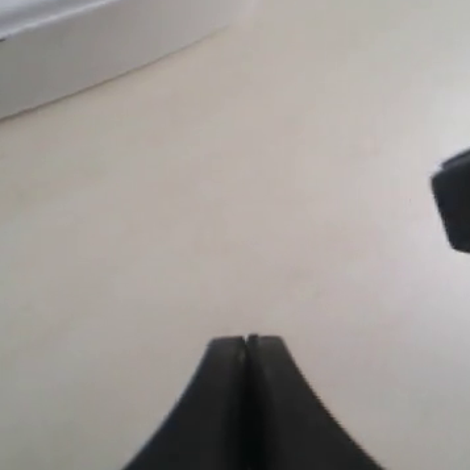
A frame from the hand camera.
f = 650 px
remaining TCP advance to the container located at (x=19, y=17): 3.9 in
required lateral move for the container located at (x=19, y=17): Left
